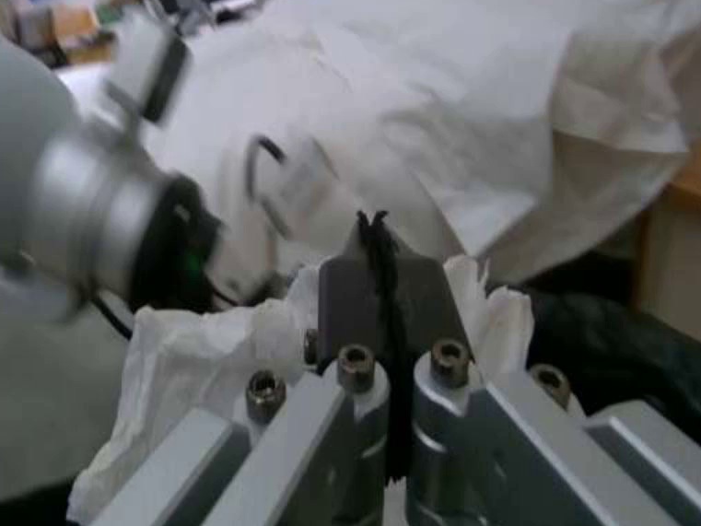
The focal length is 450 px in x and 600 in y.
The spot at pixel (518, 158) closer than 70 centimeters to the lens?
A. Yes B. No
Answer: A.
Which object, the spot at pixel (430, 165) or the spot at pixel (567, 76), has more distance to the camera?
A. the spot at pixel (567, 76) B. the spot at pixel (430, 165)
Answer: B.
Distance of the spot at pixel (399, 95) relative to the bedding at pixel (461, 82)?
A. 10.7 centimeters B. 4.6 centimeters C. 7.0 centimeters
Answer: C.
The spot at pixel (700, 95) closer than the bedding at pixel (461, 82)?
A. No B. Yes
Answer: A.
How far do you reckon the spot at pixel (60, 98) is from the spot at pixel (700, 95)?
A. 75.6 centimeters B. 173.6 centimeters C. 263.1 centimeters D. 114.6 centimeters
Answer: A.
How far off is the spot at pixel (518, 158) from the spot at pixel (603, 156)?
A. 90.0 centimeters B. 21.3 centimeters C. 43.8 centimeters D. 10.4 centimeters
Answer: D.
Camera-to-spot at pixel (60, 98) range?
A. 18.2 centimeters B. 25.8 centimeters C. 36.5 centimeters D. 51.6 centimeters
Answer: B.
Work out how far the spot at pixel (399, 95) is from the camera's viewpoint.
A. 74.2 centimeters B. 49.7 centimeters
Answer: B.
